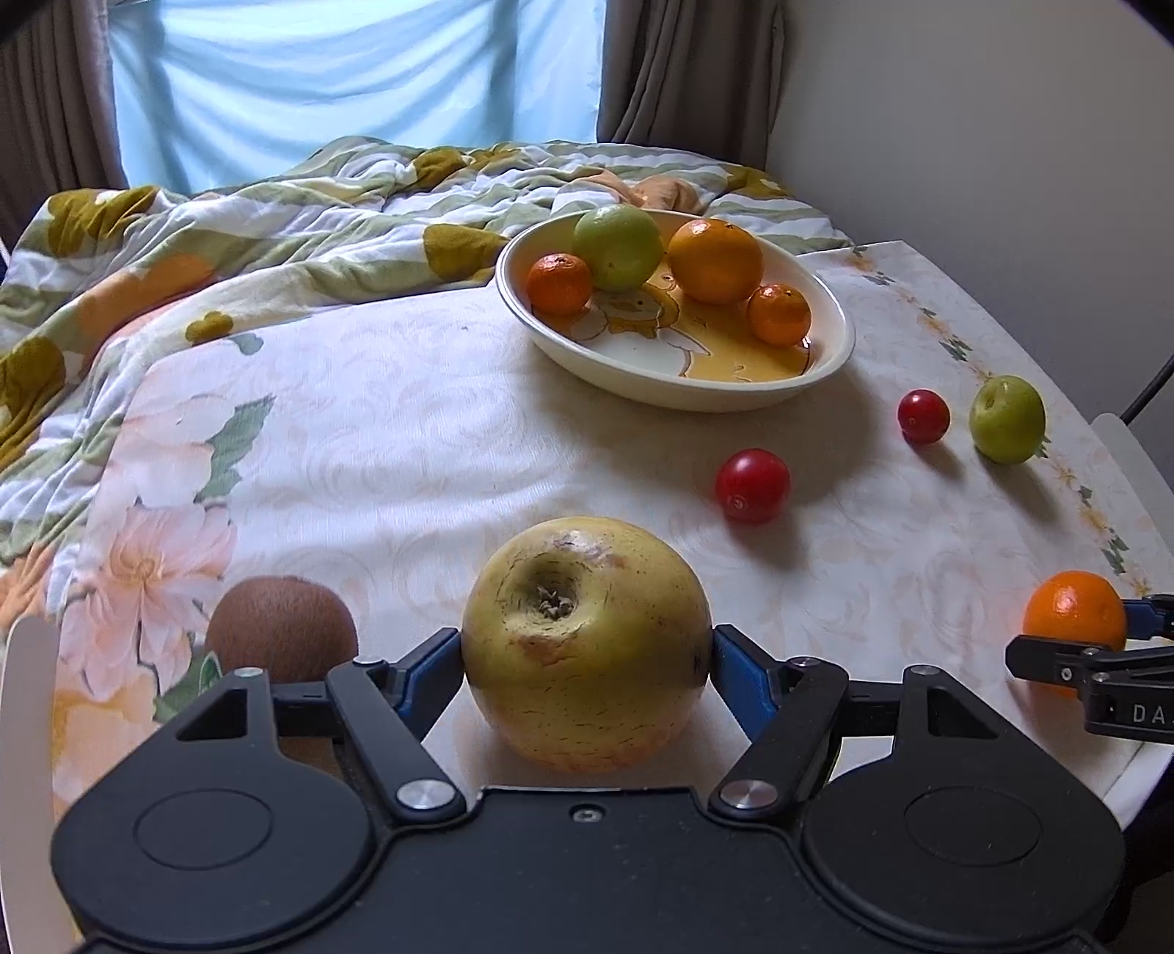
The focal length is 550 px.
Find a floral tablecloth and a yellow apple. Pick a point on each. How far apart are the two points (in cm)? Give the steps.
Floral tablecloth: at (412, 456), depth ~ 22.1 cm
Yellow apple: at (585, 644), depth ~ 11.2 cm
Difference across the image ~ 9.0 cm
Depth difference = 22.1 - 11.2 = 10.9 cm
Total distance = sqrt(difference across the image**2 + depth difference**2) = sqrt(9.0**2 + 10.9**2) = 14.1 cm
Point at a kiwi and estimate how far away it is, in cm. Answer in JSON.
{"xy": [281, 630], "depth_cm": 13.4}
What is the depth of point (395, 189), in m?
0.835
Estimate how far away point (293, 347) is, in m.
0.265
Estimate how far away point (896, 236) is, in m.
0.871
